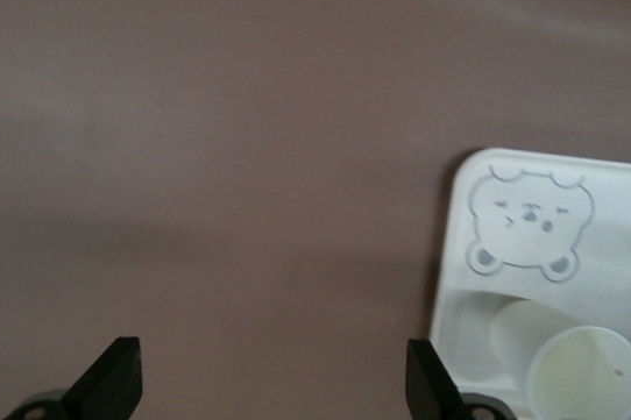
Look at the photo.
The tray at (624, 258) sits 34.4 centimeters from the gripper's fingertips.
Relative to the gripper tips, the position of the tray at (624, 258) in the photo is higher.
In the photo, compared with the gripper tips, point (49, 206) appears higher.
